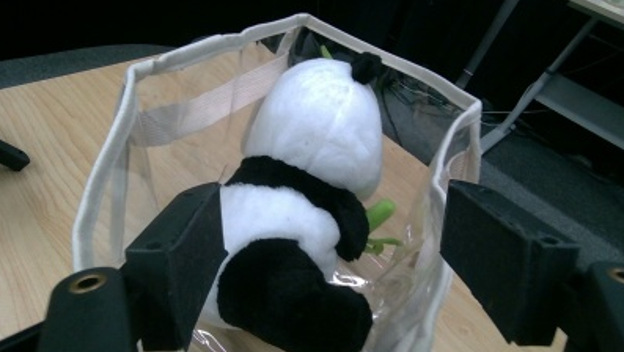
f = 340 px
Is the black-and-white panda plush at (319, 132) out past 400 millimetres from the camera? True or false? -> False.
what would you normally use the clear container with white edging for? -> it's normally used for holding or storing things.
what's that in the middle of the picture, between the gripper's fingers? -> it's a black and white stuffed panda.
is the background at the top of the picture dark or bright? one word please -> dark
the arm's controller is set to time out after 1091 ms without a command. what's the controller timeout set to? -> it's set to 1091 ms.
